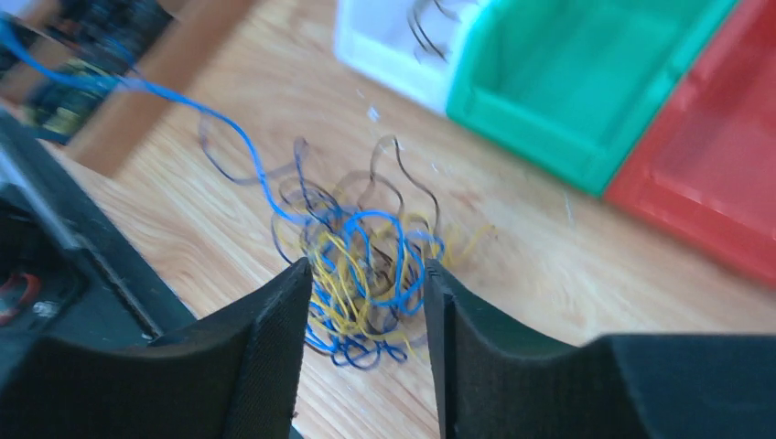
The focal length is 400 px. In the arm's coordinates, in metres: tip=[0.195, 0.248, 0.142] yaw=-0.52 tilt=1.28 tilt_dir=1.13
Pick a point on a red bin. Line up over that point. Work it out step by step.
Red bin: at (712, 209)
Spot straight below the gripper: (426, 321)
Error right in the image ~ 0.163 m
Error up in the image ~ 0.046 m
Image right, in the arm's axes = (cos(yaw), sin(yaw)) = (cos(-0.52), sin(-0.52)) = (0.868, -0.497)
Image up, in the arm's axes = (-sin(yaw), cos(yaw)) = (0.497, 0.868)
Move = error right * image right + error up * image up = 0.163 * (0.868, -0.497) + 0.046 * (0.497, 0.868) = (0.164, -0.041) m
Target = tip + move = (0.195, 0.248) + (0.164, -0.041) = (0.359, 0.207) m
Length of the move = sqrt(0.164**2 + (-0.041)**2) = 0.169 m
Lined up already (within 0.02 m)? 0.169 >= 0.02, so no
